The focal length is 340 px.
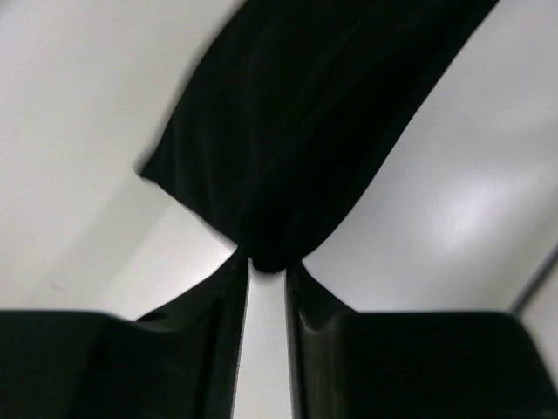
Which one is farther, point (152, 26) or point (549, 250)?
point (152, 26)

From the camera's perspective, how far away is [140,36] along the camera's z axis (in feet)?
1.382

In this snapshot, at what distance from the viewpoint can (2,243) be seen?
0.398 m

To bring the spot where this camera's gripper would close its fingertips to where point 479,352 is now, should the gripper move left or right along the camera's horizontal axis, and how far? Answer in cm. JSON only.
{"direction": "right", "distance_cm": 2.5}

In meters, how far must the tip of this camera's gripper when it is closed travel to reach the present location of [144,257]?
0.289

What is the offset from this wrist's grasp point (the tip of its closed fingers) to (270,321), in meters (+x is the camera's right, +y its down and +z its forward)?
(-0.003, 0.106, 0.236)

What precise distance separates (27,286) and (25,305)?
0.071ft

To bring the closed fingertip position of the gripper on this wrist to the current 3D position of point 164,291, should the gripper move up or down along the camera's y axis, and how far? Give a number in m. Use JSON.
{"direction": "down", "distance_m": 0.073}

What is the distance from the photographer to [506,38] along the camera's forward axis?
16.33 inches

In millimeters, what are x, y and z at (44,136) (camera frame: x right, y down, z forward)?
(-285, -92, 411)

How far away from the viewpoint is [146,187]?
0.402m

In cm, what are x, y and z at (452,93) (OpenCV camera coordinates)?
(20.9, -14.3, 40.8)

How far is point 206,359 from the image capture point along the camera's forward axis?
0.063 metres

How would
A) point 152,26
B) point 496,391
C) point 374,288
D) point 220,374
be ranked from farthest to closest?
point 152,26 > point 374,288 > point 220,374 > point 496,391

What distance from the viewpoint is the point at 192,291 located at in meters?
0.093

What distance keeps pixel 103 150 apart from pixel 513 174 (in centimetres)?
48.8

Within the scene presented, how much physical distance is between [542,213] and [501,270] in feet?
0.273

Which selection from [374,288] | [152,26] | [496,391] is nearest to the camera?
[496,391]

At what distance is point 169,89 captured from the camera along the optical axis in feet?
1.357

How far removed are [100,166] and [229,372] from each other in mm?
384

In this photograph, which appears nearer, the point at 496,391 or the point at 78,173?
the point at 496,391

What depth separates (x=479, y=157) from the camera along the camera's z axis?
0.401m

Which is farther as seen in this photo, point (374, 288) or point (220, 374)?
point (374, 288)

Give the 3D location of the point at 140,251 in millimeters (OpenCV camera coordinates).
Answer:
(-160, 45, 395)

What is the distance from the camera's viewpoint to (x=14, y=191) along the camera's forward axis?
404 millimetres

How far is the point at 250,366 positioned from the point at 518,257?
1.083ft

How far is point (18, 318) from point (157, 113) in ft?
1.366
